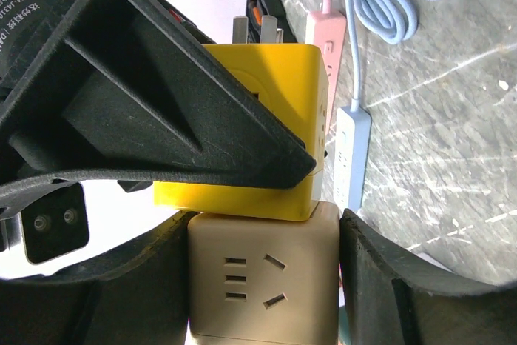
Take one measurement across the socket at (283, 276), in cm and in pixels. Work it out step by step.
True size ≈ 5.3 cm
Edge pixels: (191, 276), (338, 276)
Size in pixels = 338 − 191 = 147 px
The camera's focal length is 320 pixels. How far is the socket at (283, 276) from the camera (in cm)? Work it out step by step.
Depth = focal length × true size ÷ size in pixels = 320 × 5.3 ÷ 147 = 11.5 cm
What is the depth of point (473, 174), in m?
0.277
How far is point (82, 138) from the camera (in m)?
0.108
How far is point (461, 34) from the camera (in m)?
0.249
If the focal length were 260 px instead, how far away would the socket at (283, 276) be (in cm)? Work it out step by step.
Depth = focal length × true size ÷ size in pixels = 260 × 5.3 ÷ 147 = 9.4 cm
